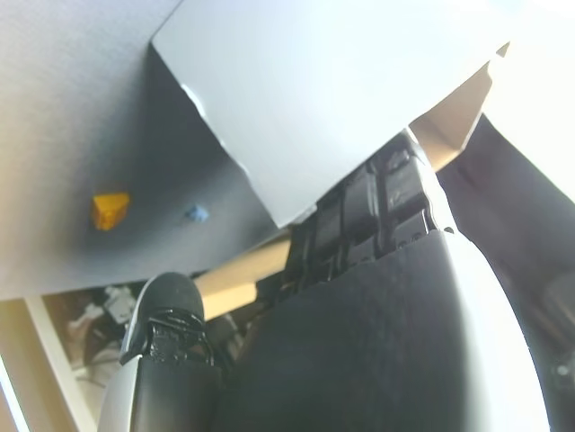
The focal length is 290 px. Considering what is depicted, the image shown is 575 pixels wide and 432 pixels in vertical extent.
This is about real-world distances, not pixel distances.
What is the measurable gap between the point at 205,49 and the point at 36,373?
616 mm

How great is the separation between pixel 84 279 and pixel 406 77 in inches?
18.11

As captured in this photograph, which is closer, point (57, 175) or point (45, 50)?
point (45, 50)

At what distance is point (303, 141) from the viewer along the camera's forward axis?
153 millimetres

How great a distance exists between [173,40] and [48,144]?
0.125 meters

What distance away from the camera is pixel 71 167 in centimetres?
24.7

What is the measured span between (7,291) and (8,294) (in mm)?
11

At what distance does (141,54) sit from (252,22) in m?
0.092

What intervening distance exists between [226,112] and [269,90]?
0.096 feet

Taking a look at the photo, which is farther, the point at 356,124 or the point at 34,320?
the point at 34,320

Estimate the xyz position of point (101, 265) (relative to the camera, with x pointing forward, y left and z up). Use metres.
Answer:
(0.401, 0.280, -0.049)

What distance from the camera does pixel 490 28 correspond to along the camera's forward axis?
0.408 ft

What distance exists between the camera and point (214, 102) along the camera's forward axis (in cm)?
17.5

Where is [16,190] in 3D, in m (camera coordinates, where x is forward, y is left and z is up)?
(0.232, 0.234, 0.032)

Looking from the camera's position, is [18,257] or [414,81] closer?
[414,81]

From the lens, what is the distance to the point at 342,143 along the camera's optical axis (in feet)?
0.476

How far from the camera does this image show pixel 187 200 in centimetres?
38.9

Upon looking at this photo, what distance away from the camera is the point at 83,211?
296mm

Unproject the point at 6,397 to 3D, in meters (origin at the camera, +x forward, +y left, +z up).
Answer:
(0.434, 0.461, -0.257)

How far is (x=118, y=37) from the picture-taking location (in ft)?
0.614

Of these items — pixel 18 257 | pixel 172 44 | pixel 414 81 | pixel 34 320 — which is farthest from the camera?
pixel 34 320

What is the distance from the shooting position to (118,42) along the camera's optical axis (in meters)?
0.190

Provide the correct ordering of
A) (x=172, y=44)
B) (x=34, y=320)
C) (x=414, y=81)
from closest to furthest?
(x=414, y=81)
(x=172, y=44)
(x=34, y=320)
